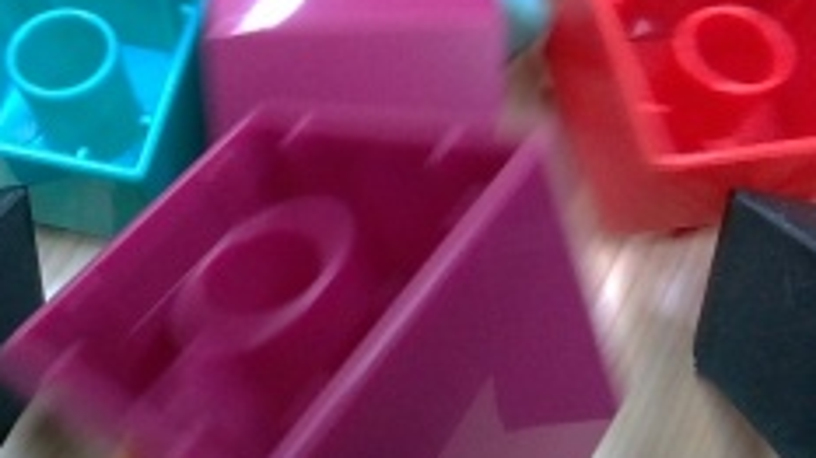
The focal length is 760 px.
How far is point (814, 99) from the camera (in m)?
0.094
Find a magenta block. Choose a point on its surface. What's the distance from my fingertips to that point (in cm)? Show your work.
Where the fingertips would meet: at (359, 222), depth ≈ 10.8 cm
Magenta block: at (355, 19), depth ≈ 7.3 cm
Forward = object depth - fingertip depth = 7.3 - 10.8 = -3.5 cm
Right of the fingertips ≈ -0.2 cm
Down from the fingertips ≈ -1.8 cm
Distance = sqrt(forward^2 + right^2 + down^2) = sqrt((-3.5)^2 + (-0.2)^2 + (-1.8)^2) = 3.9 cm
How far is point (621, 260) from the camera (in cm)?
10.4
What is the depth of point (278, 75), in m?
0.076
